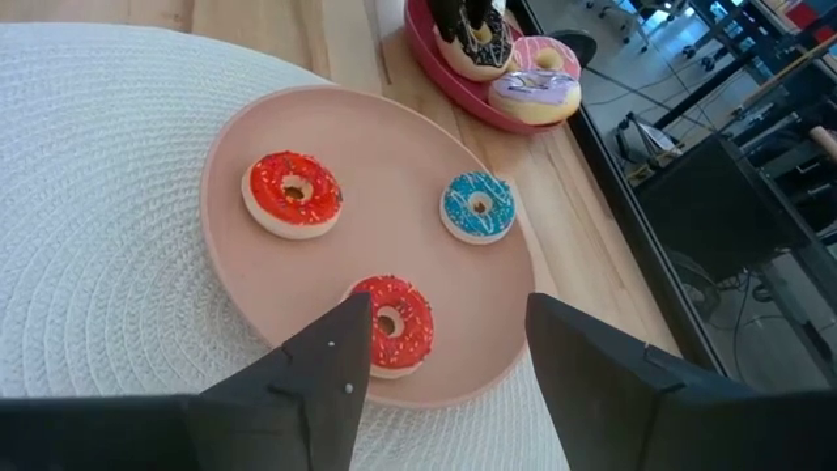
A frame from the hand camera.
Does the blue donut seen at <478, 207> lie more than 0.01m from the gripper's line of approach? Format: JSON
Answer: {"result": true}
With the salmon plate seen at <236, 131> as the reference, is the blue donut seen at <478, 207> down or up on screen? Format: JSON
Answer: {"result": "down"}
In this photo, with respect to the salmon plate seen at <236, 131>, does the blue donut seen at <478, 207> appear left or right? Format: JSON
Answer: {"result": "right"}
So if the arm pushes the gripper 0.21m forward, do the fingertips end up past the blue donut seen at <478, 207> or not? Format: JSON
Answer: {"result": true}
